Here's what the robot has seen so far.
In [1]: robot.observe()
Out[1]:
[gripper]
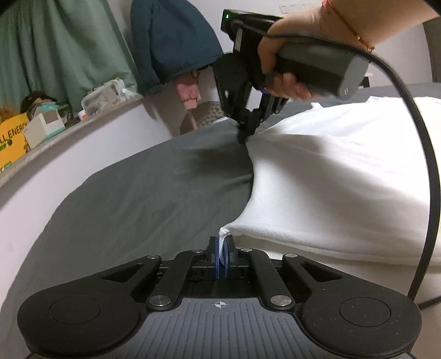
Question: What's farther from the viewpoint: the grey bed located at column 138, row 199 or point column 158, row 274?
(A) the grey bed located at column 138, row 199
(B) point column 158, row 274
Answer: (A) the grey bed located at column 138, row 199

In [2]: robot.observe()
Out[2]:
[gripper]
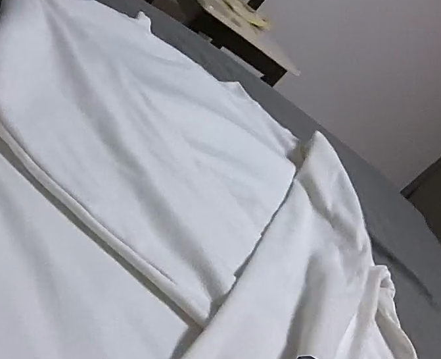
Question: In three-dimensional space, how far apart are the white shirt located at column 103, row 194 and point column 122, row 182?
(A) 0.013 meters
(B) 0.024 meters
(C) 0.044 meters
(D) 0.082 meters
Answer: (B) 0.024 meters

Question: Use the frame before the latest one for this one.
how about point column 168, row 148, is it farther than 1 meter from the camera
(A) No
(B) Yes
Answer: (A) No

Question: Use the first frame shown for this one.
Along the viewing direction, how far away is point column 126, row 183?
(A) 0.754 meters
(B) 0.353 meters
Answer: (B) 0.353 meters

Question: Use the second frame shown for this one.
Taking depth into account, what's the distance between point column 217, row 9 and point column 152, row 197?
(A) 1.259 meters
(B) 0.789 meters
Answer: (A) 1.259 meters

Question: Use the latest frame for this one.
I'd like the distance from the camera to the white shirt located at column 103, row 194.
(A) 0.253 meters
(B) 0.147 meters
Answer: (A) 0.253 meters

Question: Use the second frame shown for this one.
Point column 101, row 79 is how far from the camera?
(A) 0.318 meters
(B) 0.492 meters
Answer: (A) 0.318 meters

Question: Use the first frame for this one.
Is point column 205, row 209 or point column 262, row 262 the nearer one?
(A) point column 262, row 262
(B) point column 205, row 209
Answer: (A) point column 262, row 262

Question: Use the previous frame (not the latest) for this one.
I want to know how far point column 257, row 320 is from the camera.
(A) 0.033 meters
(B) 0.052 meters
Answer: (B) 0.052 meters

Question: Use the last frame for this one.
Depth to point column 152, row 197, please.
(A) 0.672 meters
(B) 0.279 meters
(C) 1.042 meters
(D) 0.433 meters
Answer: (B) 0.279 meters

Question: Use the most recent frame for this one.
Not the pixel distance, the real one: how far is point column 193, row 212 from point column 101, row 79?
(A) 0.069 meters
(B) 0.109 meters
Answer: (B) 0.109 meters

